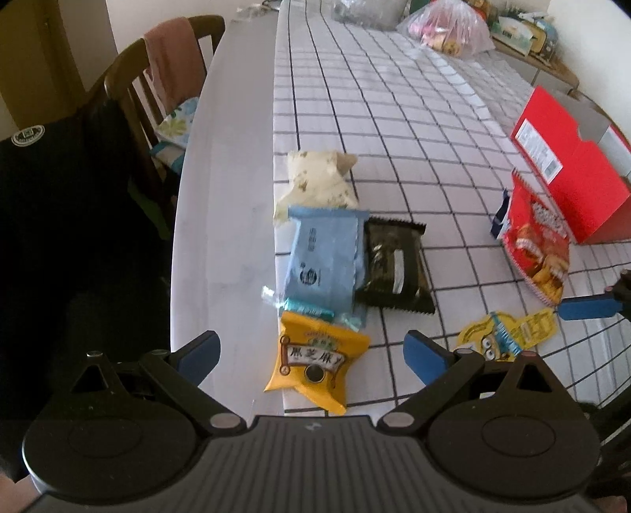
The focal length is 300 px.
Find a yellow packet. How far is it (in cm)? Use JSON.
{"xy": [316, 351], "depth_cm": 16.8}
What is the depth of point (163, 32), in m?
0.468
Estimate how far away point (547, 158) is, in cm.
28.8
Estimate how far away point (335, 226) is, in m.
0.207
